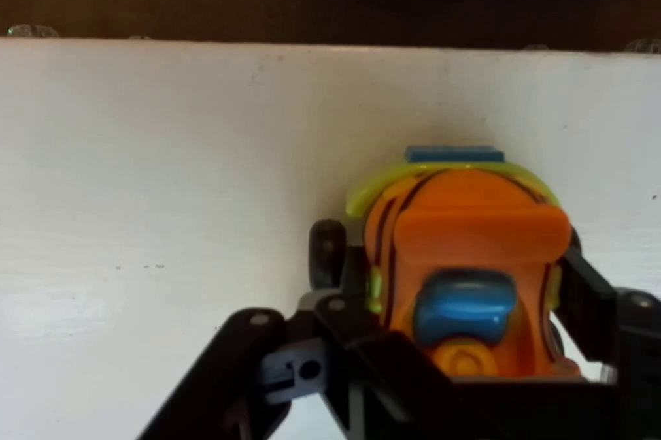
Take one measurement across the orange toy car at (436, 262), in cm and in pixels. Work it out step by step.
Real size: about 7.8 cm
Endpoints: (309, 262), (556, 262)
Apparent size = 556 - 309 = 247 px
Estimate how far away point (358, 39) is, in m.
0.886
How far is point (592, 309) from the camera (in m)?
0.132
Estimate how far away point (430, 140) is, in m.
0.177
